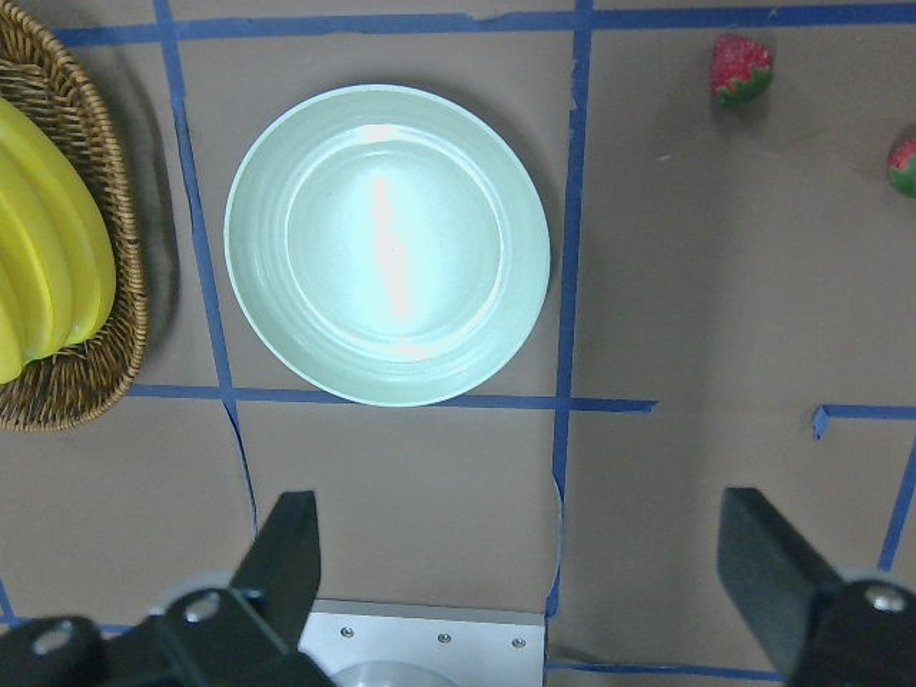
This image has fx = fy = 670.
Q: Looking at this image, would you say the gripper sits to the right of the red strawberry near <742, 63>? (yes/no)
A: No
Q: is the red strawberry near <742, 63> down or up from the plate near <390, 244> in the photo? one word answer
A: Up
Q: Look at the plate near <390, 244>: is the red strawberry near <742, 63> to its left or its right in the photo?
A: Right
